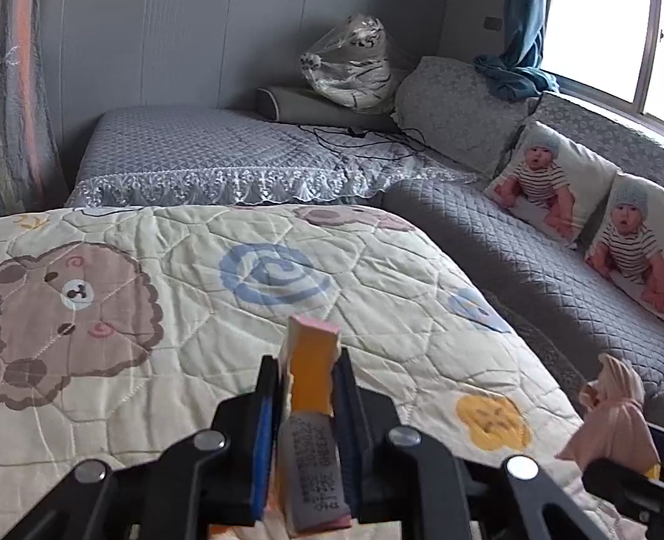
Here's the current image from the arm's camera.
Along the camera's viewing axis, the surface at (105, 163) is 922 millimetres out.
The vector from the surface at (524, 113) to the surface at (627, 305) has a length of 970 millimetres.
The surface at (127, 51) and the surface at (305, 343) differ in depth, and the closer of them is the surface at (305, 343).
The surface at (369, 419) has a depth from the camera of 90 millimetres.
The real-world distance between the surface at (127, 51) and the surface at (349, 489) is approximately 1941 millimetres.
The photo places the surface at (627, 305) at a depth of 837 millimetres.
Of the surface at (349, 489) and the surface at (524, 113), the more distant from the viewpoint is the surface at (524, 113).
